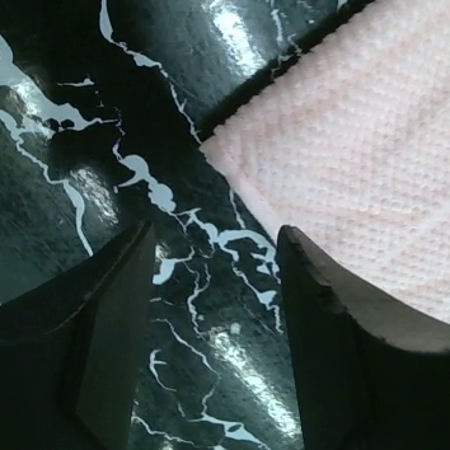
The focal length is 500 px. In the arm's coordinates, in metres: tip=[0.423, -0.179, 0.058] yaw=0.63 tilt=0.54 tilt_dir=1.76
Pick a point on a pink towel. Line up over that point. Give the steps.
Pink towel: at (444, 143)
Going straight down, the gripper lands at: (188, 181)
Offset right in the image ≈ 0.102 m
Offset up in the image ≈ 0.011 m
Image right, in the arm's axes = (cos(yaw), sin(yaw)) = (cos(0.63), sin(0.63)) = (0.808, 0.589)
Image up, in the arm's axes = (-sin(yaw), cos(yaw)) = (-0.589, 0.808)
Move = offset right * image right + offset up * image up = 0.102 * (0.808, 0.589) + 0.011 * (-0.589, 0.808) = (0.076, 0.069) m
New position = tip + move = (0.423, -0.179) + (0.076, 0.069) = (0.499, -0.110) m
Length of the move = sqrt(0.076^2 + 0.069^2) = 0.103 m
Lined up to begin with (within 0.02 m)? 0.103 >= 0.02, so no
